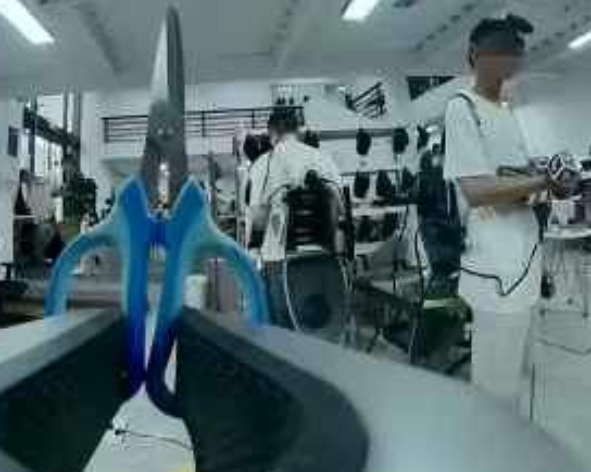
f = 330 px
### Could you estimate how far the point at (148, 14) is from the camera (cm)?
I'd say 210.8 cm.

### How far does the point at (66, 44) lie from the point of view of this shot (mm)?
Approximately 2231 mm.

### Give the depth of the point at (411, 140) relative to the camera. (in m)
Depth: 3.384 m.

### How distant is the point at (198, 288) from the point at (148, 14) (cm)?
I'd say 260.9 cm.

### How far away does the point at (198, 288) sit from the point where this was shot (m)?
It's 3.175 m away.

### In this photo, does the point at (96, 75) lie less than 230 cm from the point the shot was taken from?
no

